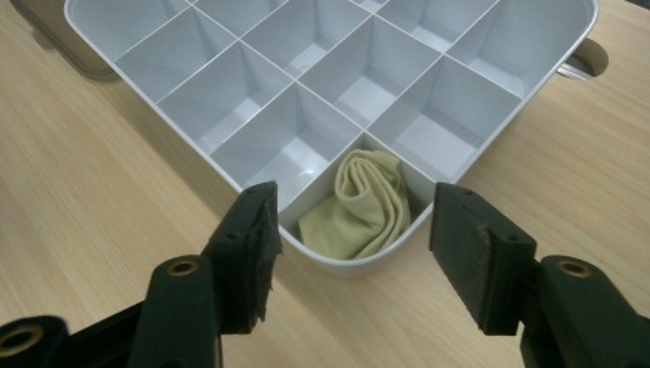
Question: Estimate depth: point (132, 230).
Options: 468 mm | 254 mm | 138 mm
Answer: 254 mm

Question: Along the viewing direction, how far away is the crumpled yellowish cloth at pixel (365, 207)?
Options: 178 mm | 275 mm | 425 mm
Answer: 178 mm

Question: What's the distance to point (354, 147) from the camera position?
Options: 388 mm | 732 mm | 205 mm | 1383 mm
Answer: 205 mm

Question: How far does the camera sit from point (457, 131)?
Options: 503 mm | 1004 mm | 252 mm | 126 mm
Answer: 252 mm

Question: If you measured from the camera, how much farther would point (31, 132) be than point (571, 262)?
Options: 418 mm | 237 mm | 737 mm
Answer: 237 mm

